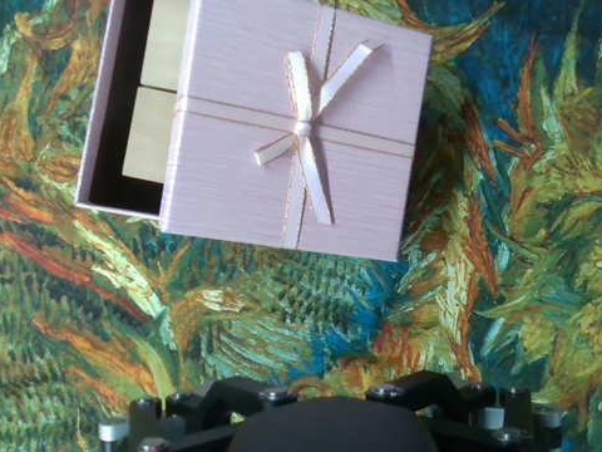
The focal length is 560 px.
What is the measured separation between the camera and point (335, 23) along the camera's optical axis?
34.6cm

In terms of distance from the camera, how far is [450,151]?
0.419 meters

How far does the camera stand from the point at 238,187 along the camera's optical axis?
33.8 centimetres

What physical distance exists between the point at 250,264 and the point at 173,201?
0.111 meters

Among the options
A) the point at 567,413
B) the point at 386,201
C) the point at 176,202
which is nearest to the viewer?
the point at 176,202

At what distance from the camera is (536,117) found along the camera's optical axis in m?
0.415

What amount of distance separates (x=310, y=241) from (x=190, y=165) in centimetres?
8.6

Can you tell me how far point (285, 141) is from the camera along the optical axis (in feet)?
1.122

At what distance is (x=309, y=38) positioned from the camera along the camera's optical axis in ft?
1.123

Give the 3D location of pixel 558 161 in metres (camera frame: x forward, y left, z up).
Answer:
(0.414, -0.193, 0.048)

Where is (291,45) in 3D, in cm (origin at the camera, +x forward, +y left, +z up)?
(34.0, 0.6, 10.8)

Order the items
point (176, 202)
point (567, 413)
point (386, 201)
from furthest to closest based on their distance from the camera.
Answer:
point (567, 413)
point (386, 201)
point (176, 202)

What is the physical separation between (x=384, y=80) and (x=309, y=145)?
0.216 ft

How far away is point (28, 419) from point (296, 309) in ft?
0.694

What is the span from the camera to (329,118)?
350 millimetres

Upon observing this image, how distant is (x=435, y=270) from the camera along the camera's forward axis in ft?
1.372

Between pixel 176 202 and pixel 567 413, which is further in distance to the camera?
pixel 567 413

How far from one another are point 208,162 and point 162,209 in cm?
3.8

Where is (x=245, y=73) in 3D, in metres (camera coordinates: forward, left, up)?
(0.334, 0.032, 0.089)

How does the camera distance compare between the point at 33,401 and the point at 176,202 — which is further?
the point at 33,401

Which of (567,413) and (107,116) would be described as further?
(567,413)

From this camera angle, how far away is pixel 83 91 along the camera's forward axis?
431 millimetres

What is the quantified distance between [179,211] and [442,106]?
0.213 metres
